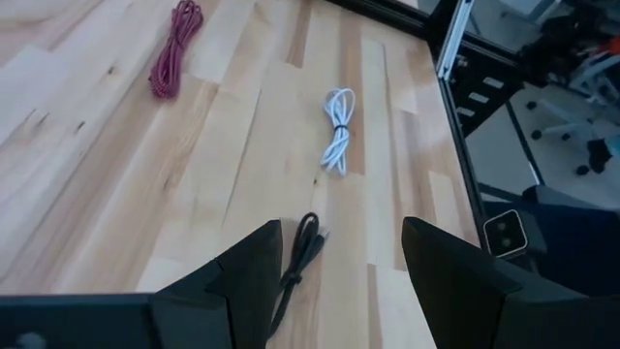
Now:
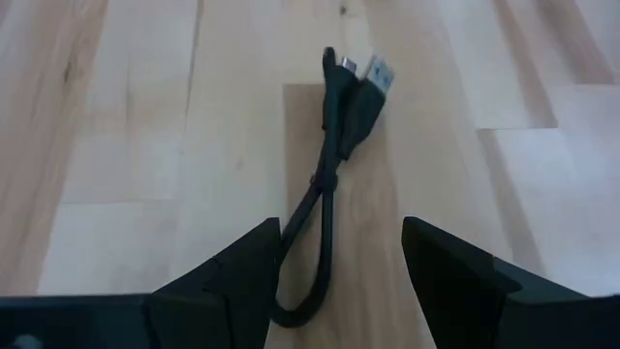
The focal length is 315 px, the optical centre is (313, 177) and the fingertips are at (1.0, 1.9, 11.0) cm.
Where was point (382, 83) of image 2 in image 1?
[325, 235]
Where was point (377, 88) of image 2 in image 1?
[322, 237]
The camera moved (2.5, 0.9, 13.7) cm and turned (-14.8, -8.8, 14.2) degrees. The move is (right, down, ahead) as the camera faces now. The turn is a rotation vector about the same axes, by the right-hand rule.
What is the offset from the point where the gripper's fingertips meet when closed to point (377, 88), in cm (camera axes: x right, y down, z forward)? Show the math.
Same point in image 1: (322, 237)
Lens distortion: small
Without the rotation = (322, 237) rotated by (14.8, 8.8, -14.2) degrees = (375, 146)
Parallax in y = 146 - 88 = 58 px
Pixels from centre = 146 - 177 = -31 px
Depth = (focal length × move down - pixels from centre × move ahead) / parallax = (315 × 0.9 - (-31) × 13.7) / 58 = (283.5 - (-424.7)) / 58 = 708.2 / 58 = 12.2 cm
Right of the camera = (x - centre x) × depth / focal length = (377 - 313) × 12.2 / 315 = 2.5 cm
Down from the camera = (y - centre y) × depth / focal length = (88 - 177) × 12.2 / 315 = -3.4 cm
Offset = (right, down, depth) - fingertips = (2.5, -3.4, 12.2) - (1.0, 1.9, 11.0) = (1.5, -5.3, 1.2) cm
Would the fingertips close on that exact spot? no
